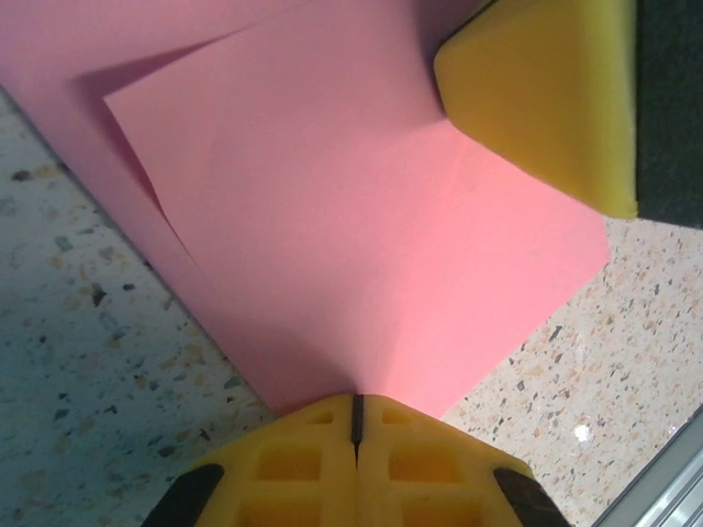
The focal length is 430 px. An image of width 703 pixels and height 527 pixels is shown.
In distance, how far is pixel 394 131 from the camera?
0.08m

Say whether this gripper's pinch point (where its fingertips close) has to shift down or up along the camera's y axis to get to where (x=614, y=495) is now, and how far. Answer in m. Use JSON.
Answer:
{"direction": "down", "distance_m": 0.058}

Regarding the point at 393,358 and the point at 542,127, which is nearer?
the point at 542,127

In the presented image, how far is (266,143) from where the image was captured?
71 mm

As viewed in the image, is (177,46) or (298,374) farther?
(298,374)

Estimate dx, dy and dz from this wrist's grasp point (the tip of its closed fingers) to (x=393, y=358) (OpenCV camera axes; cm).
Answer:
(0.8, -1.3, 0.3)

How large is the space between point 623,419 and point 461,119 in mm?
136

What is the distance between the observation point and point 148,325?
0.07 metres

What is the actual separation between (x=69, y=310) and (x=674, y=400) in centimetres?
20.7

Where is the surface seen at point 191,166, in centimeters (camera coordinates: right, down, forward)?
(-2.5, -1.5, 6.7)

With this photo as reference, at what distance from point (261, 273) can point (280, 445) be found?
2.9 cm

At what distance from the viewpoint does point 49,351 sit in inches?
2.54

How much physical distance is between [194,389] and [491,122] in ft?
0.23

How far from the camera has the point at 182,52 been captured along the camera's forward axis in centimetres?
6.2

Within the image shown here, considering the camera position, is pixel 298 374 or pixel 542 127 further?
pixel 298 374

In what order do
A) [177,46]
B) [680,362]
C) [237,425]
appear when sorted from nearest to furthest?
[177,46]
[237,425]
[680,362]

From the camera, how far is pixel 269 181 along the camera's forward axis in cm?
7.3

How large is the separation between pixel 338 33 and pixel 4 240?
60mm

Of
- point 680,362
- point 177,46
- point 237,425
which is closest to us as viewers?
point 177,46

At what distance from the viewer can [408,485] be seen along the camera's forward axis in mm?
58

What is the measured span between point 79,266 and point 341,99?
0.05 metres

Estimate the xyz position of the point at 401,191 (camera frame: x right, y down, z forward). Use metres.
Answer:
(0.010, -0.014, 0.086)

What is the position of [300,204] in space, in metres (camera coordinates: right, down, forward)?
(-0.009, -0.010, 0.077)

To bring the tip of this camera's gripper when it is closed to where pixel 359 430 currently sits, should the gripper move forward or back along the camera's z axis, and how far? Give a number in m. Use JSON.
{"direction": "back", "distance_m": 0.020}

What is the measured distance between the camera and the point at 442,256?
0.10m

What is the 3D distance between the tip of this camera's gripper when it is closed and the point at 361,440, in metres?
0.02

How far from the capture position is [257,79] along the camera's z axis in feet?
0.22
